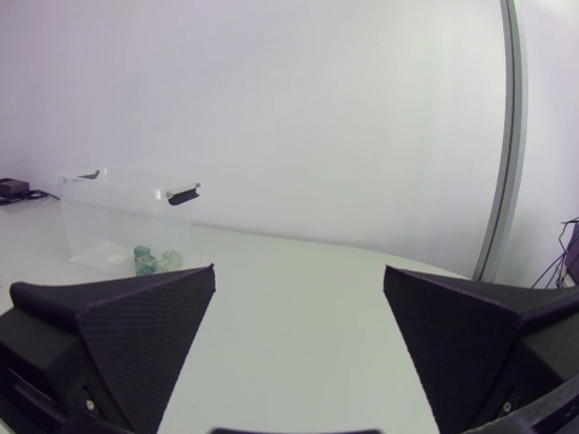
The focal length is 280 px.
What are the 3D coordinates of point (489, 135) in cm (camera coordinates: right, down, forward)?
(68.6, -27.4, 73.2)

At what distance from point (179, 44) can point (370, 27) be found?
0.60m

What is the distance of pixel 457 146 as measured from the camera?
74.8 cm

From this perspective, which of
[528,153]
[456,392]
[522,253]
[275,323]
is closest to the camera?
[456,392]

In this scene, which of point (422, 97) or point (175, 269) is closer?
point (175, 269)

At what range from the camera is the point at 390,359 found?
0.33m

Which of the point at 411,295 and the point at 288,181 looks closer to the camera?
the point at 411,295

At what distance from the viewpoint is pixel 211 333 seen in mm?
350

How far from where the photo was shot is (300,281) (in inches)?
21.67

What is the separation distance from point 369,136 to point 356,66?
0.707 feet

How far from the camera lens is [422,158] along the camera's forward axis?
0.76 m

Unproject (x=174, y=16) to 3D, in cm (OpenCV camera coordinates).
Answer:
(-38.6, -64.3, 65.6)

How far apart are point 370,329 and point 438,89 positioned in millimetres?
737

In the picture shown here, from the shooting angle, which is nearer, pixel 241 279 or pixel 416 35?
pixel 241 279

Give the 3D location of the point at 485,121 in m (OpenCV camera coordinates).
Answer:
(0.668, -0.321, 0.720)

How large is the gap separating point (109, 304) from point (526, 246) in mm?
1306

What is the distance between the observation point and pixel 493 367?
0.132ft

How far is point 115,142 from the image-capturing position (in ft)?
2.51

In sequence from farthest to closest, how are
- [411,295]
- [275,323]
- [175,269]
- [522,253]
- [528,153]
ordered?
[522,253], [528,153], [175,269], [275,323], [411,295]

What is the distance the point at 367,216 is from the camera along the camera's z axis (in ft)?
2.66

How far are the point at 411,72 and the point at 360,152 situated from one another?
1.018 feet

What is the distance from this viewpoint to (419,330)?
74mm

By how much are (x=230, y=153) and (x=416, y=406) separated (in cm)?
74.2
